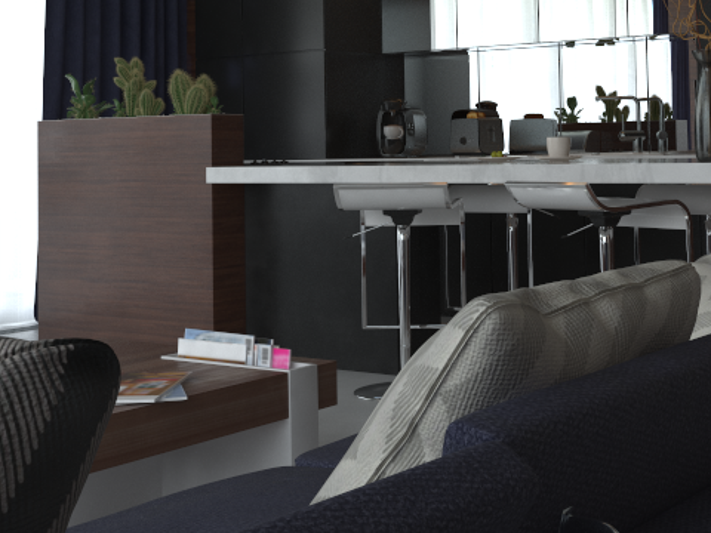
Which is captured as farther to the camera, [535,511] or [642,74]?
[642,74]

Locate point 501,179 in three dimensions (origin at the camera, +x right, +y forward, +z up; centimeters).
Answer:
(47, 423, 28)

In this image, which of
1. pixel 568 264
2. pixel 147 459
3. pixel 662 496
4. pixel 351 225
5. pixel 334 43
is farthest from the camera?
pixel 334 43

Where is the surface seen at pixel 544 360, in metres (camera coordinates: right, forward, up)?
(0.18, 1.24, -0.09)

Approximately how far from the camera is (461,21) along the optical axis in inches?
263

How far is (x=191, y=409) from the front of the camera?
2.74m

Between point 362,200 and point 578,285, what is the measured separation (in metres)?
2.90

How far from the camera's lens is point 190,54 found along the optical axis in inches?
286

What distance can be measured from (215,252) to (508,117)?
2241 mm

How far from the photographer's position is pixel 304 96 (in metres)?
6.76

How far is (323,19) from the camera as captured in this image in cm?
664

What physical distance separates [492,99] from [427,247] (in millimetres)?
2111

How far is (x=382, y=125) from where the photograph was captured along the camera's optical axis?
266 inches

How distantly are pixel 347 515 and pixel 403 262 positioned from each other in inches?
141

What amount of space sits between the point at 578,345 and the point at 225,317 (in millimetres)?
3948

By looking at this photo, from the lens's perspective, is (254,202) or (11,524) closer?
(11,524)

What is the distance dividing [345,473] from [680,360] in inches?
14.5

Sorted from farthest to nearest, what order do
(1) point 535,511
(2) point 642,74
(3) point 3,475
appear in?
1. (2) point 642,74
2. (1) point 535,511
3. (3) point 3,475

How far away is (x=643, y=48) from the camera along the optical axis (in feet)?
20.5

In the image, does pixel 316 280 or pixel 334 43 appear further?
pixel 334 43

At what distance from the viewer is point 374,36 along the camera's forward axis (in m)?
6.96

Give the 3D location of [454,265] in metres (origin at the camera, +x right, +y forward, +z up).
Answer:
(0.47, 6.26, 0.00)

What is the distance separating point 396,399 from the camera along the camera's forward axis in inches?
50.8
